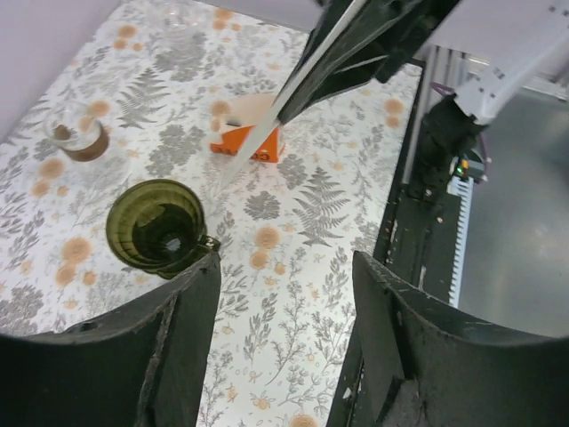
Estimate how far from the lens point (442,181) is. In metres, please. Answer: Around 0.640 m
please estimate depth for point (546,278)
In metres, please. Answer: Around 0.591 m
Work out which of point (333,40) and point (508,326) is closer to the camera. Answer: Point (333,40)
